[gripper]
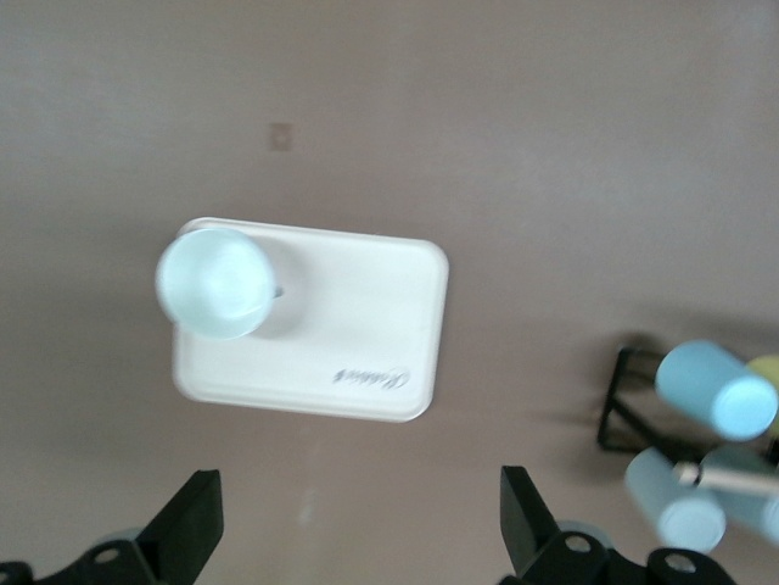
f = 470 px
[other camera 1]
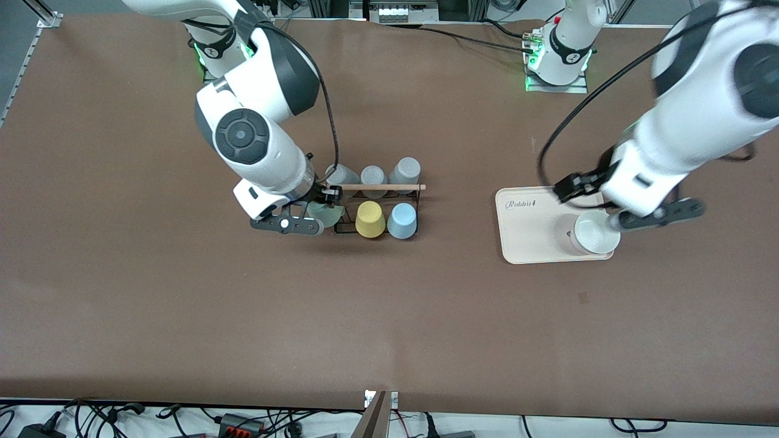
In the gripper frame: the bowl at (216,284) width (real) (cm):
13
